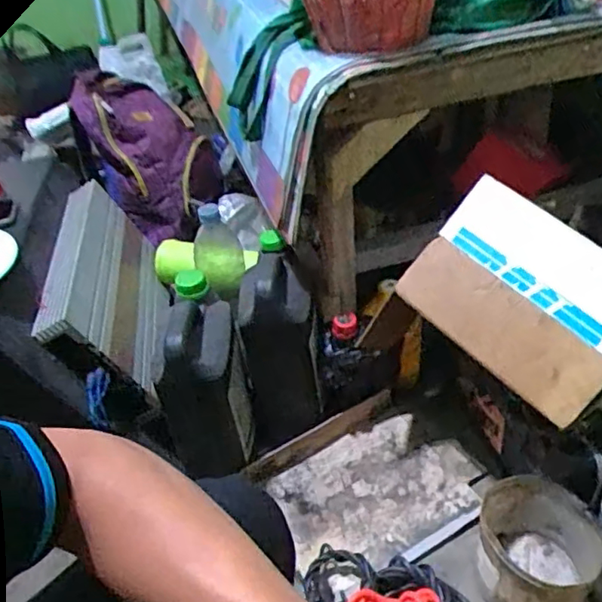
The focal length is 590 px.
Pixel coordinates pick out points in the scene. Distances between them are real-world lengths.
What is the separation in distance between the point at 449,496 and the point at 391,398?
0.631 ft

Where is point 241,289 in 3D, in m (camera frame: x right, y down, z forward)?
(-0.105, -0.021, 1.028)

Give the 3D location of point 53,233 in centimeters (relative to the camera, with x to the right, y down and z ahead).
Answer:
(-39.7, -10.8, 94.1)

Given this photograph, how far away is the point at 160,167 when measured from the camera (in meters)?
1.276

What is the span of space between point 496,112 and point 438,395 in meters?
0.544

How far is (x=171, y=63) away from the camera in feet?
8.891

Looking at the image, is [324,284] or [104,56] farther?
[104,56]

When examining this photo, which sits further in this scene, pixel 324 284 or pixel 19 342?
pixel 324 284

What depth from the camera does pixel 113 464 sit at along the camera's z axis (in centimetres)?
37.1

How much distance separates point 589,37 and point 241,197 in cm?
68.6

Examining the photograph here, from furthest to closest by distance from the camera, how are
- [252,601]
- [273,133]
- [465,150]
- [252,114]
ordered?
1. [465,150]
2. [252,114]
3. [273,133]
4. [252,601]

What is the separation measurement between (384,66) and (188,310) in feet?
1.371

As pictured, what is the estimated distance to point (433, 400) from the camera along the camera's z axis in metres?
1.024

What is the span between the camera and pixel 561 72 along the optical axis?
0.808m

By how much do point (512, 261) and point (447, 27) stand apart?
32.1 cm

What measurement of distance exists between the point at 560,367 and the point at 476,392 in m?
0.256

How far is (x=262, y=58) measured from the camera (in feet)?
2.890

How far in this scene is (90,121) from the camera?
1276 mm

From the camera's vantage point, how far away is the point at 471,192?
0.750 m

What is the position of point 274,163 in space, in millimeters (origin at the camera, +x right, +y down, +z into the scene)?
(-40, -208, 886)

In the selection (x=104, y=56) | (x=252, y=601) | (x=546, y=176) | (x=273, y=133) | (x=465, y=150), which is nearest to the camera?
(x=252, y=601)

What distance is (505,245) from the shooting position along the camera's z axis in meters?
0.717
